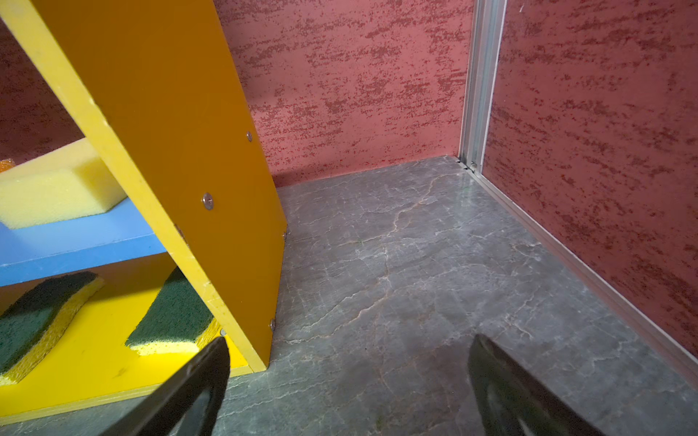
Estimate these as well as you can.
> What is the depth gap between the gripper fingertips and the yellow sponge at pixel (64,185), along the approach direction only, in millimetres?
approximately 70 mm
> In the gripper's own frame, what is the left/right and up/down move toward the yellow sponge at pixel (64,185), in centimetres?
left 16.5 cm and up 3.8 cm
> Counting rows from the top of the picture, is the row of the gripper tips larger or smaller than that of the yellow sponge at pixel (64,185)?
larger
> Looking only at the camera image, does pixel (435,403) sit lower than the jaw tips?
yes
